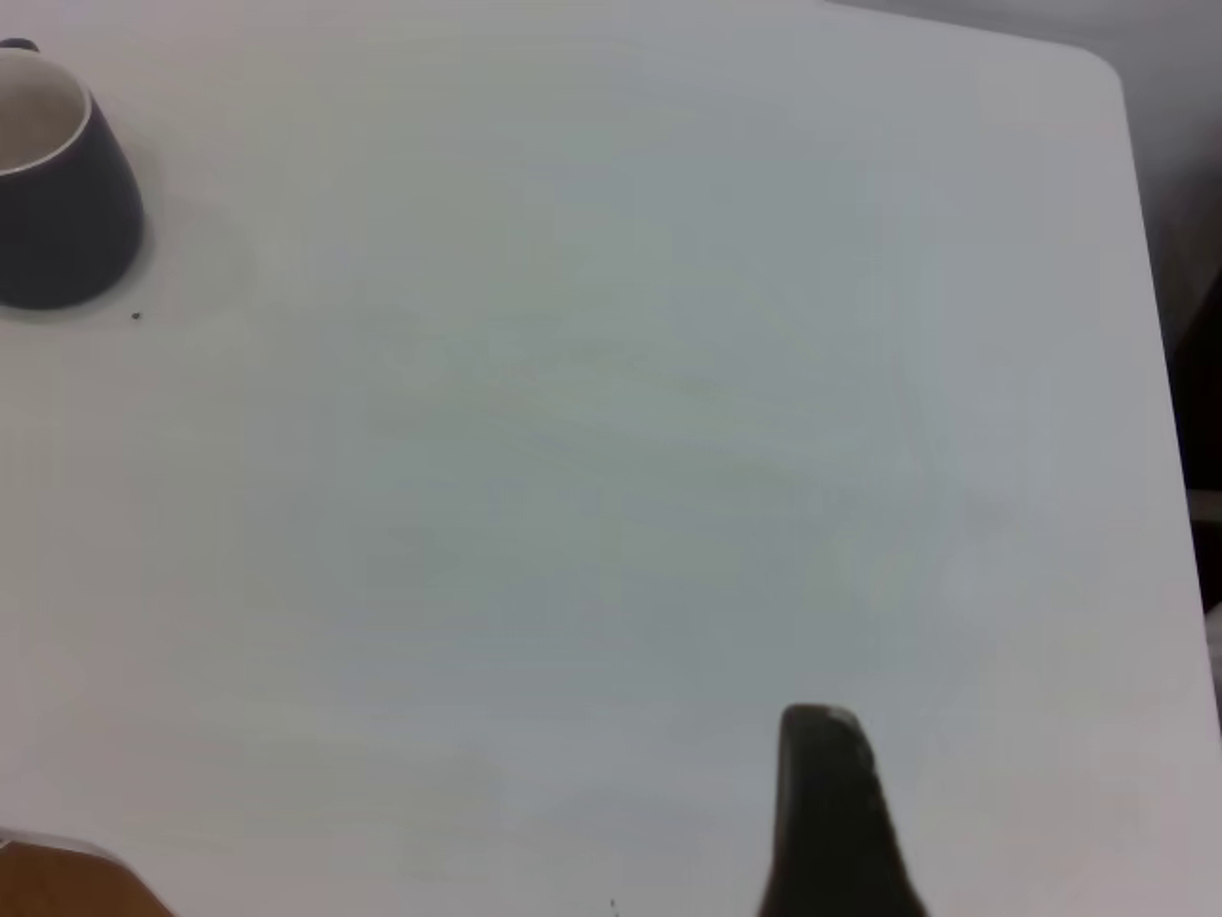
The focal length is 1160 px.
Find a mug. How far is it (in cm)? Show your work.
Position in the image: (69, 195)
Opposite edges: (71, 73), (71, 304)
Size in pixels = 304 - 73 = 231 px
Actual size ≈ 10.3 cm
Distance = focal length · actual size / size in pixels = 1160 · 10.3 / 231 = 51.7 cm
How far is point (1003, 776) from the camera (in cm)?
48.3
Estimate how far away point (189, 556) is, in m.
0.492
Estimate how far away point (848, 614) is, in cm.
51.1
